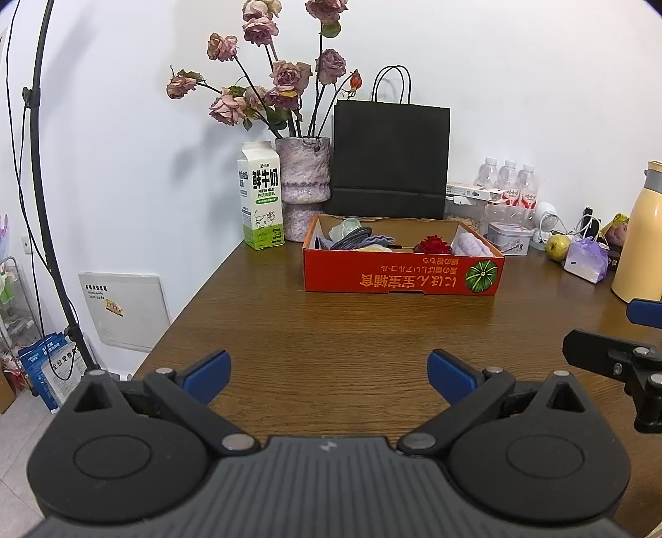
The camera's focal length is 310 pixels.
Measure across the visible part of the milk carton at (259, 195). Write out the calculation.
True size ~ 8.7 cm
Edge pixels: (240, 196), (280, 194)
Size in pixels = sqrt((280 - 240)**2 + (196 - 194)**2) = 40 px
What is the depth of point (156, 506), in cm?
3.5
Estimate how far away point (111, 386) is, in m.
0.072
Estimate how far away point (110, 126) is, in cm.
69.0
